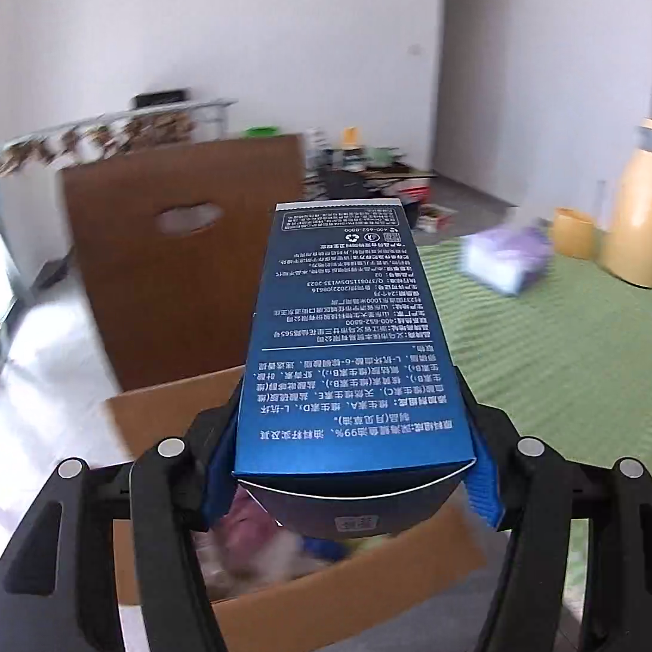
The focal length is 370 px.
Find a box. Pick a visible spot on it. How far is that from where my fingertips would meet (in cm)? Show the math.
Where the fingertips would meet: at (348, 378), depth ≈ 13.1 cm
Box: at (354, 441), depth ≈ 8.0 cm
Forward = object depth − fingertip depth = 8.0 − 13.1 = -5.1 cm
Right of the fingertips ≈ 0.2 cm
Down from the fingertips ≈ 0.2 cm
Straight-line distance = √(forward² + right² + down²) = √((-5.1)² + 0.2² + 0.2²) = 5.1 cm
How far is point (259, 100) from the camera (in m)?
2.083
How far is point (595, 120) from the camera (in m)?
2.291
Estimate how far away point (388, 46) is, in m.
2.263
